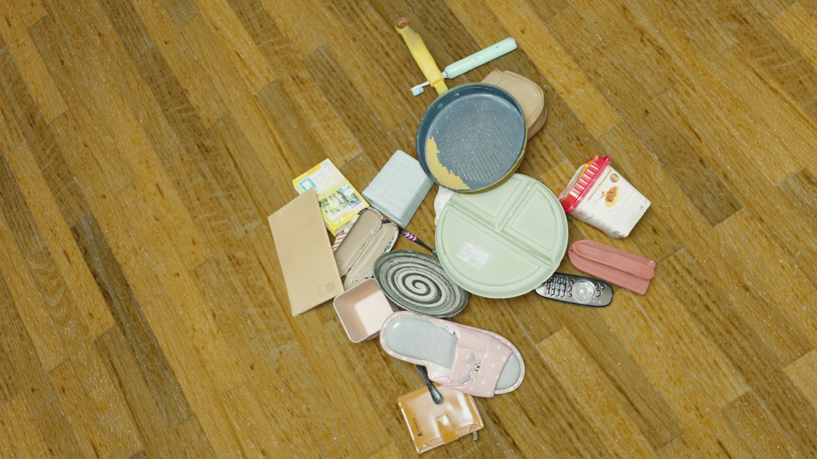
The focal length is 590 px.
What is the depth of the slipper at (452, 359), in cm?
99.9
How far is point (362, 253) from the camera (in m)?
1.065
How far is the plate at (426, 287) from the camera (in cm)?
104.2
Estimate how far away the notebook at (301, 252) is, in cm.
111.9
